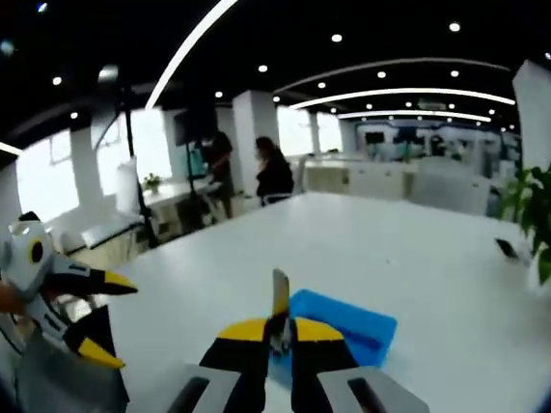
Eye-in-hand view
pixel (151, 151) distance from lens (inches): 141
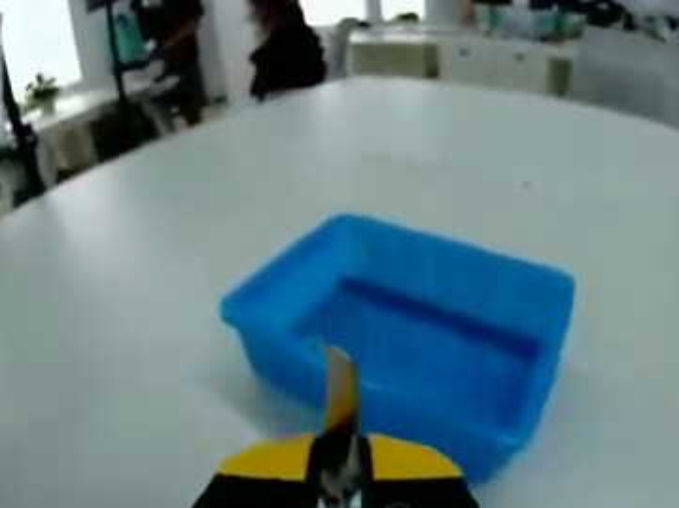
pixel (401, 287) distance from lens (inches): 11
